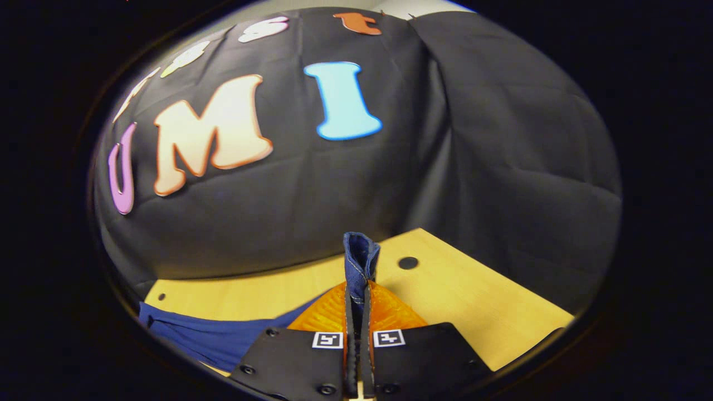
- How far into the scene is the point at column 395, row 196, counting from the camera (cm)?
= 54.5
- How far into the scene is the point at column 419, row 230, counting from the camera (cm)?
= 59.4
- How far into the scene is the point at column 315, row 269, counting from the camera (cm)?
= 45.7
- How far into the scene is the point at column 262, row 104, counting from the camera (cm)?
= 31.0
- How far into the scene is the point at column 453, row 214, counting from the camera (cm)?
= 66.7
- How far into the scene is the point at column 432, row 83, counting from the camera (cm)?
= 45.4
